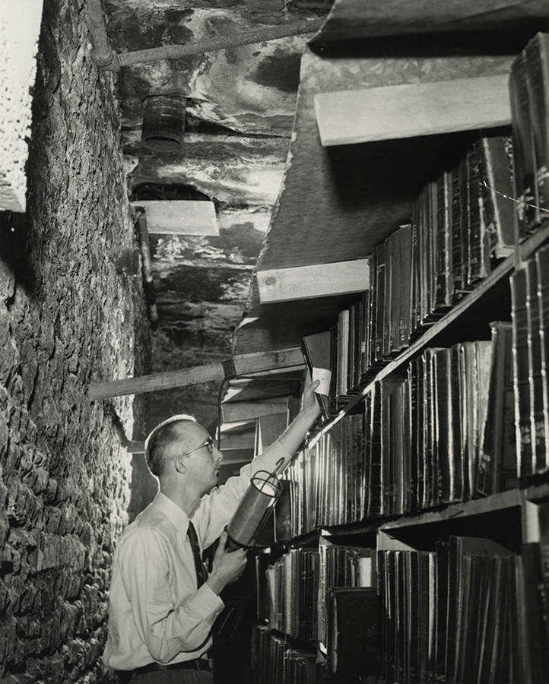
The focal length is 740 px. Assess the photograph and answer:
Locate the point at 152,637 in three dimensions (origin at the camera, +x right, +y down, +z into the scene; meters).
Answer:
(-0.39, 0.95, 2.40)

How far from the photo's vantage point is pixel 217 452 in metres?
3.09

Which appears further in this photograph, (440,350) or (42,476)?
(42,476)

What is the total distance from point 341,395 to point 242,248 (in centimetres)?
284

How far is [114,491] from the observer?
4.33 m

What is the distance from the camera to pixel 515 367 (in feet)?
4.28

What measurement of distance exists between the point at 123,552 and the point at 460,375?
147cm

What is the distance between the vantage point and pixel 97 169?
347 centimetres

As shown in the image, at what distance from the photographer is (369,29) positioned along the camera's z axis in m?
1.42

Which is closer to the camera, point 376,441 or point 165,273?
point 376,441

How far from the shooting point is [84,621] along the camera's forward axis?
3238 millimetres

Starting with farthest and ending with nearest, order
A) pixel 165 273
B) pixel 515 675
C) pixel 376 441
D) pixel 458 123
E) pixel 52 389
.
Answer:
pixel 165 273 > pixel 52 389 > pixel 376 441 > pixel 458 123 > pixel 515 675

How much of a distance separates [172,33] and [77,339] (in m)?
1.50

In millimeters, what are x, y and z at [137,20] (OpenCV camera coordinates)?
(-612, -1436, 3307)

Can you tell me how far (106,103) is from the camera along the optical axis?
3625 mm

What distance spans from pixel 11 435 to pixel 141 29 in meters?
2.14

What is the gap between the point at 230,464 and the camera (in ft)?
25.0

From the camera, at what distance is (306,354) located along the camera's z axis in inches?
132

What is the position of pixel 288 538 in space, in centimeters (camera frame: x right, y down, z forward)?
(8, 106, 401)

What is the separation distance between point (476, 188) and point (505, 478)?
625 mm

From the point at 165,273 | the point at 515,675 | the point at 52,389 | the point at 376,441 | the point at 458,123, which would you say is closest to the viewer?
the point at 515,675

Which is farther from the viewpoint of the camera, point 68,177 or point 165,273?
point 165,273

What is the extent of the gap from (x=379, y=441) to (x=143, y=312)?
14.0ft
